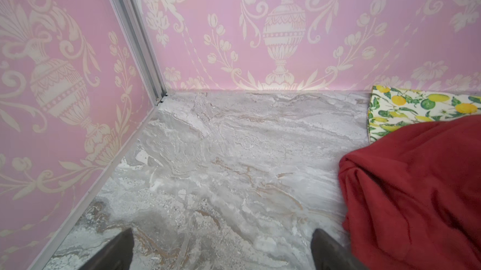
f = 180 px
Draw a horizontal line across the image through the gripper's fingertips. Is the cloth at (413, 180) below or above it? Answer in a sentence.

The cloth at (413, 180) appears above the gripper's fingertips in the image.

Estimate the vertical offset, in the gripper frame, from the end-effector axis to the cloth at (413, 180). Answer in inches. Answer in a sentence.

Go 1.7 in down.

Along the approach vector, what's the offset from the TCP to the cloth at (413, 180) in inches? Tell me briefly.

Looks like 3.7 in.

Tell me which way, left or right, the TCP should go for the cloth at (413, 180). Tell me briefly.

Looks like right.

